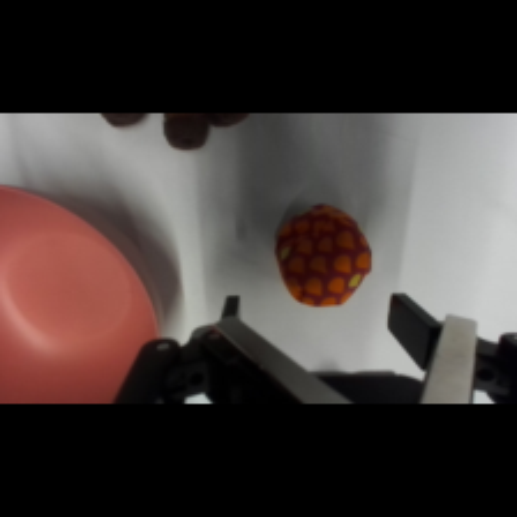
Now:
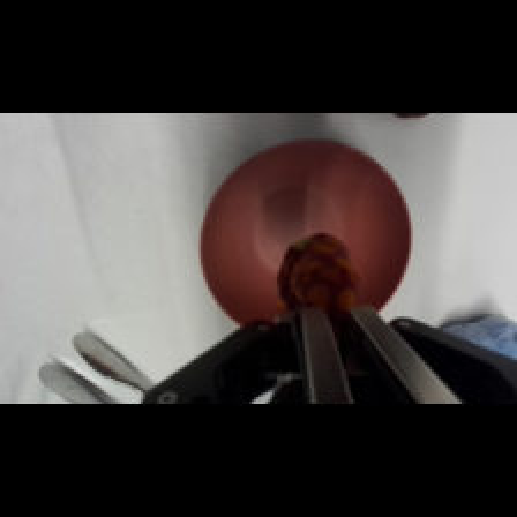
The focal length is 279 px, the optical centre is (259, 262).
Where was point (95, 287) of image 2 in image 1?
out of view
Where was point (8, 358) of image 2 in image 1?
out of view
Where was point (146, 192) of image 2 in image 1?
out of view
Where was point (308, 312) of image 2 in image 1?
on the gripper
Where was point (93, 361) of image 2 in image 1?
out of view
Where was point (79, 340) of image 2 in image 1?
out of view
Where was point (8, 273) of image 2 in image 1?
out of view
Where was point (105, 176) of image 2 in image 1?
out of view
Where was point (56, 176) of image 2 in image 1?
out of view
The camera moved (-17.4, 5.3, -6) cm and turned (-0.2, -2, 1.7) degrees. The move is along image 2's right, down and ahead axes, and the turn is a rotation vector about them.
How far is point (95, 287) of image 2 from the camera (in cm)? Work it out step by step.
Match in image 1: out of view, so can't triangulate
Depth by eye ≈ 30.0 cm
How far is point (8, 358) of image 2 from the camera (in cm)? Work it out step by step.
Match in image 1: out of view, so can't triangulate
Depth by eye ≈ 32.5 cm
